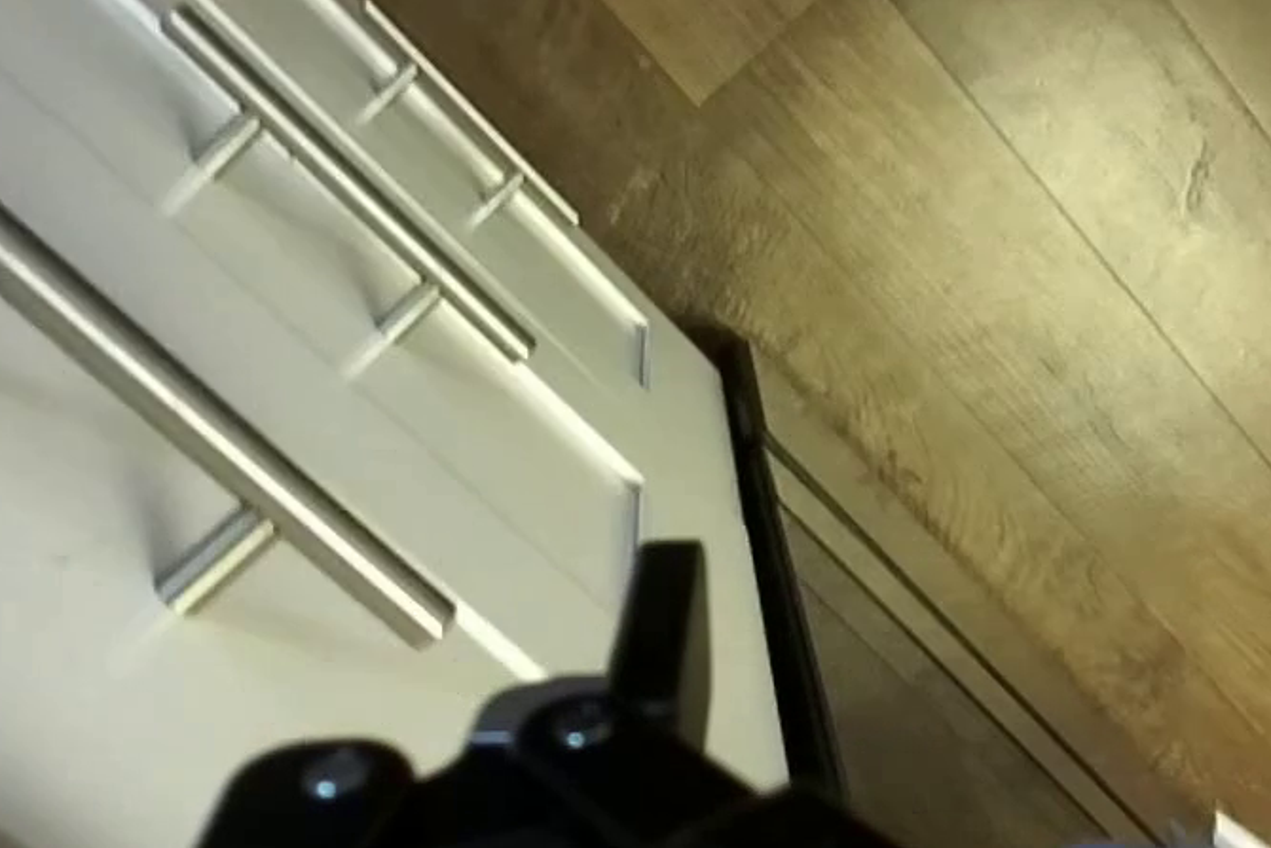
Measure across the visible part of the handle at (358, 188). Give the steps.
Actual span: about 15.4 cm
Opposite edges: (169, 11), (531, 349)
Span in the image = sqrt((531 - 169)^2 + (349 - 11)^2) = 495 px
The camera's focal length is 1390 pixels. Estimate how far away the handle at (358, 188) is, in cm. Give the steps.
Distance from the camera = focal length * actual span / span in the image = 1390 * 15.4 / 495 = 43.2 cm
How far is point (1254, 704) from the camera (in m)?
1.229
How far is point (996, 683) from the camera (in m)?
1.186
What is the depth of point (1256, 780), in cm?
125.7
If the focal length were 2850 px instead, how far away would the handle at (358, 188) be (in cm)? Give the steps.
Distance from the camera = focal length * actual span / span in the image = 2850 * 15.4 / 495 = 88.7 cm
